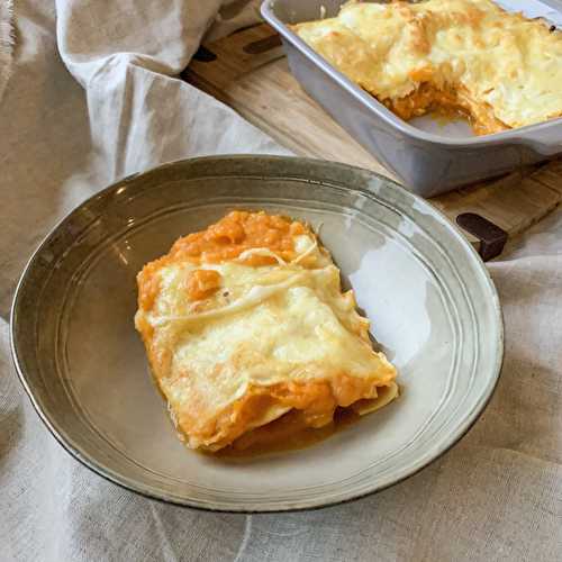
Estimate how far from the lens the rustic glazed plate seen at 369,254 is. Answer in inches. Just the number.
25.3
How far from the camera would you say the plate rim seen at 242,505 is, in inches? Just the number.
20.0
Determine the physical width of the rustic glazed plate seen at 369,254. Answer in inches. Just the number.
9.7
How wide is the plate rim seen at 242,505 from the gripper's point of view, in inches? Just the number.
8.4
